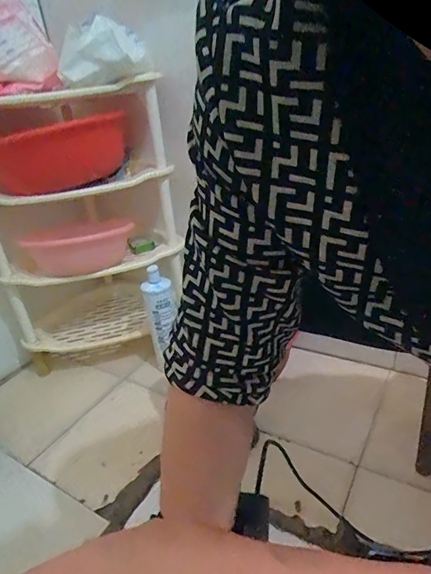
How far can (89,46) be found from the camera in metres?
0.773

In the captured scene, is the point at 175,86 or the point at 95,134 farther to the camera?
the point at 175,86

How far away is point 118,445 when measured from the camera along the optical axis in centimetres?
86.2

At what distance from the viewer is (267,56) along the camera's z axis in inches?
7.41

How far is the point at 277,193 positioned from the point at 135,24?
846mm

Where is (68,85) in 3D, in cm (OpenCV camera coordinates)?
(-30.8, -42.3, 82.6)

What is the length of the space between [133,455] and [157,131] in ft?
2.377

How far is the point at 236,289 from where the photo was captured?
275 mm

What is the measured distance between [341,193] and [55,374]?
109.8cm

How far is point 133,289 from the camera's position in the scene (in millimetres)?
1326

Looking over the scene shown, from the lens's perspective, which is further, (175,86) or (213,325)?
(175,86)

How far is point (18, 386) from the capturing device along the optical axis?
1067mm

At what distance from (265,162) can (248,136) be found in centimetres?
1.6

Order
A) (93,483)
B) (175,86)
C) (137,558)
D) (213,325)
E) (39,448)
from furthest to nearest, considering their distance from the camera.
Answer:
1. (175,86)
2. (39,448)
3. (93,483)
4. (213,325)
5. (137,558)

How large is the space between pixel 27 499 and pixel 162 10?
110.7 centimetres

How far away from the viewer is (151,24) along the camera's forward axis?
89.7 centimetres

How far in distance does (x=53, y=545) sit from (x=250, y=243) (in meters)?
0.718

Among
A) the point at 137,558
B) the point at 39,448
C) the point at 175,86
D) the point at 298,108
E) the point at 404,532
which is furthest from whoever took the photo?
the point at 175,86

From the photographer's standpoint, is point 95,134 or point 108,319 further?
point 108,319

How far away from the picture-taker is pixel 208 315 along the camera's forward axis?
0.294 m

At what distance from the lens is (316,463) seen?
2.573 feet

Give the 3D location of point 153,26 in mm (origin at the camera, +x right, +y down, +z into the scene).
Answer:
(-142, -596, 902)

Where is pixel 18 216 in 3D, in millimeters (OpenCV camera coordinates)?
(-442, -159, 886)
